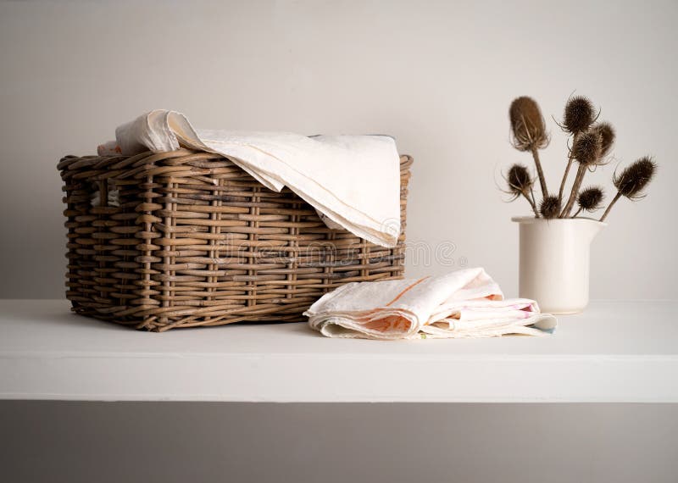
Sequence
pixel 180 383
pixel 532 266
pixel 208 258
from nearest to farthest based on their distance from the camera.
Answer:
1. pixel 180 383
2. pixel 208 258
3. pixel 532 266

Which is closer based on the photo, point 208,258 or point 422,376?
point 422,376

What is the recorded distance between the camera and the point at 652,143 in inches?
50.8

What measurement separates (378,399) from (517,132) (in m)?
0.55

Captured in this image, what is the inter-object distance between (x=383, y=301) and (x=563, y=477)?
729 mm

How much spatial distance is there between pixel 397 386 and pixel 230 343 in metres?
0.18

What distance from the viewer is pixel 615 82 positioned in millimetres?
1287

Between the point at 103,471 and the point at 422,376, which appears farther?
the point at 103,471

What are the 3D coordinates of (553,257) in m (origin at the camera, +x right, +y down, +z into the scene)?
(0.32, 0.02, 0.96)

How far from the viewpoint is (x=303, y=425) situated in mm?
1244

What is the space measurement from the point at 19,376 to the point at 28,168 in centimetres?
73

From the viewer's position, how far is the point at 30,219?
4.05ft

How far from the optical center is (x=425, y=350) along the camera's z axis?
2.19 ft

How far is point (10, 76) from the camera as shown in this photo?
1234 millimetres

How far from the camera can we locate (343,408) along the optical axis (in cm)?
125

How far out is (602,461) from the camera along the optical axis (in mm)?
1256

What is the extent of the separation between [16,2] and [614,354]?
3.92ft

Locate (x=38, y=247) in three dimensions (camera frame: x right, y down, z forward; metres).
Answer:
(-0.57, 0.01, 1.24)

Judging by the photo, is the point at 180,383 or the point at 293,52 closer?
the point at 180,383

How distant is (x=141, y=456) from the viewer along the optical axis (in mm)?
1228

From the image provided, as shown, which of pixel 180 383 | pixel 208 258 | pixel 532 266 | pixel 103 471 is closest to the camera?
pixel 180 383

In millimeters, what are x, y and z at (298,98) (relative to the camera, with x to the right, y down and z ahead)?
(-77, -275, 1257)

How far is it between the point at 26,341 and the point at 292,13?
0.82m
